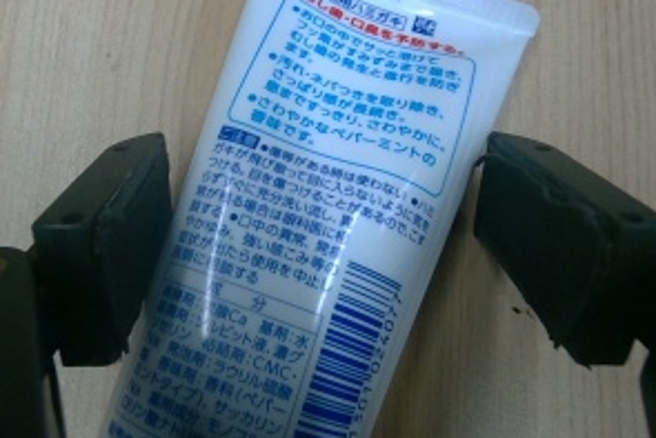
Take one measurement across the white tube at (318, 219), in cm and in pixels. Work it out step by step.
Physical span ≈ 4.7 cm
Opposite edges: (188, 177), (437, 258)
Apparent span = sqrt((437 - 188)^2 + (258 - 177)^2) = 262 px
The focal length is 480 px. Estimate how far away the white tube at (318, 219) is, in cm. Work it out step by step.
Distance from the camera = focal length * physical span / apparent span = 480 * 4.7 / 262 = 8.6 cm
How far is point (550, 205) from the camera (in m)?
0.073
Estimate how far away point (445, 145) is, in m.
0.088
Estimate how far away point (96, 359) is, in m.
0.071
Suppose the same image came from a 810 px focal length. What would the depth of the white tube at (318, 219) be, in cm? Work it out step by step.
Distance from the camera = focal length * physical span / apparent span = 810 * 4.7 / 262 = 14.5 cm
